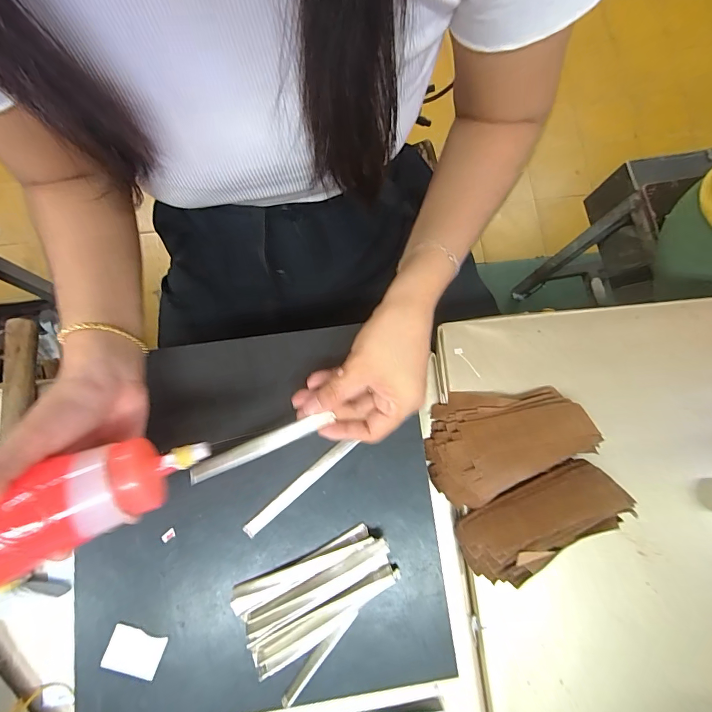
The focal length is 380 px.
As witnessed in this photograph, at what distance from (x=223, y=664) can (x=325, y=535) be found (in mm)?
123

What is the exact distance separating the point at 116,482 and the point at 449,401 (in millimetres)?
269

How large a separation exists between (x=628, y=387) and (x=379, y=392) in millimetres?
272

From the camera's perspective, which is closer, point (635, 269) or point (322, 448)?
point (322, 448)

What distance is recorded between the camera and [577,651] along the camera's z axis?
318 millimetres

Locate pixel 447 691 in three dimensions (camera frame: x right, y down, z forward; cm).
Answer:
(7.8, 28.8, 31.5)

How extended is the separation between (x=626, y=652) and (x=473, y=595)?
5.22 inches

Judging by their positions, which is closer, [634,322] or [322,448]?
[322,448]

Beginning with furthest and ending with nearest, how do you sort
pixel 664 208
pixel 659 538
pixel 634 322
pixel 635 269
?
1. pixel 635 269
2. pixel 664 208
3. pixel 634 322
4. pixel 659 538

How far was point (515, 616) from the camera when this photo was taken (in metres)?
0.324

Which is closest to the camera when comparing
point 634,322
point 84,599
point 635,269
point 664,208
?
point 84,599

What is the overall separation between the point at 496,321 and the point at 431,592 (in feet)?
0.824

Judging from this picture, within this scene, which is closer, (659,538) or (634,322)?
(659,538)

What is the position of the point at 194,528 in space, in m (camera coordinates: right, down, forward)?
(-0.137, 0.146, 0.314)

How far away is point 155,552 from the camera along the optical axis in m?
0.308

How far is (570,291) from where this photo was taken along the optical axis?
3.522 feet

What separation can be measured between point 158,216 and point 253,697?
0.494m

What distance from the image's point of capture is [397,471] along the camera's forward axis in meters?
0.324

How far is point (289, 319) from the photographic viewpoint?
440 mm

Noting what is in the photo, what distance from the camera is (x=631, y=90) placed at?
1.537 meters

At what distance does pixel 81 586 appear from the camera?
29.9cm

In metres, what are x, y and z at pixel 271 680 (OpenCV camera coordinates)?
(-0.066, 0.254, 0.288)

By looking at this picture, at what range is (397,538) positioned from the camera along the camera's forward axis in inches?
12.45
